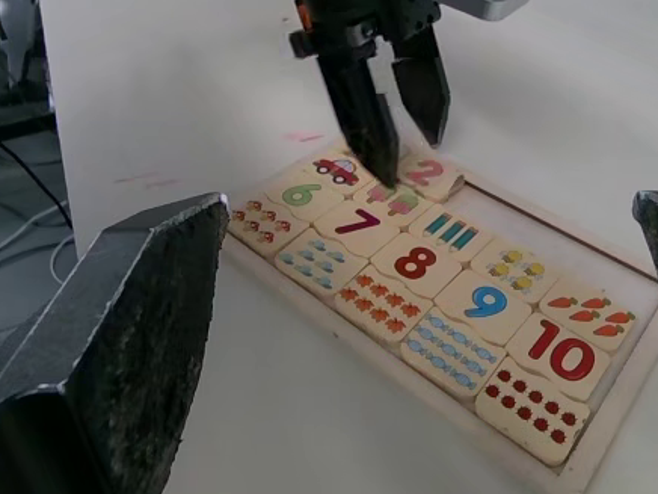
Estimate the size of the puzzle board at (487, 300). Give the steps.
True size ≈ 19.5 cm
Endpoints: (304, 161), (628, 408)
Size in the image = √((628 - 304)² + (408 - 161)²) = 407 px
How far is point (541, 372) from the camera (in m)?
0.223
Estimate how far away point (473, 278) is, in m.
0.260
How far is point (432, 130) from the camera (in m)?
0.338
